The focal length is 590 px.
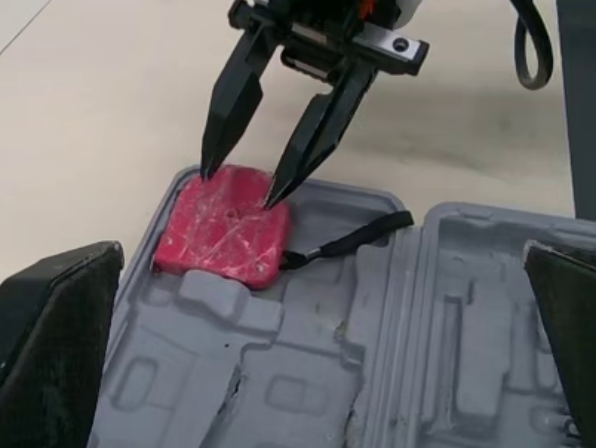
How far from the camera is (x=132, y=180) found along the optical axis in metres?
0.328

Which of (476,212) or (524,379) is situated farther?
(476,212)

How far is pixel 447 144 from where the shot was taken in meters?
0.337

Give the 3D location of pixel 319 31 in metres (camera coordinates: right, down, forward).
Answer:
(0.009, -0.078, 0.236)

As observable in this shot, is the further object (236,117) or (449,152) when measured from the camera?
(449,152)

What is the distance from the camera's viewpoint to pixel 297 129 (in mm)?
245

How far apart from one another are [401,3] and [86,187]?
0.647ft

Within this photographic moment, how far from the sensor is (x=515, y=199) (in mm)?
308

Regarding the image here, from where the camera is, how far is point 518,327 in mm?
250

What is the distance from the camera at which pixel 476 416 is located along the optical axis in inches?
8.77

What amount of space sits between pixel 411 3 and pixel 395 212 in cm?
9.3

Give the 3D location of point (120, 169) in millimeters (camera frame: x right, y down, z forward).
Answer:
(-102, -31, 334)

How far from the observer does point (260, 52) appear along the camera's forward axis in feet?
0.828

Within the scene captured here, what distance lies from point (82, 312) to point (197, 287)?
0.184 metres

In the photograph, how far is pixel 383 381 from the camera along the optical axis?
0.757ft

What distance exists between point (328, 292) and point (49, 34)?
0.316 meters

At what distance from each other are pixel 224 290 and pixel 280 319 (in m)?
0.028

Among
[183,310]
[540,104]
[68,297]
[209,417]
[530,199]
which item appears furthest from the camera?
[540,104]

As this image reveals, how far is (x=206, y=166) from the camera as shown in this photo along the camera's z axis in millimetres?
249

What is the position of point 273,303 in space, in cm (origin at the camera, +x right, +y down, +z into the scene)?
(-1.1, 3.5, 26.1)

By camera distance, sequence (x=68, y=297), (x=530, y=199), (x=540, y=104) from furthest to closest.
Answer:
1. (x=540, y=104)
2. (x=530, y=199)
3. (x=68, y=297)

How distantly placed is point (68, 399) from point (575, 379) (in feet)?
0.237

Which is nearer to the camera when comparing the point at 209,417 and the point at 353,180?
the point at 209,417
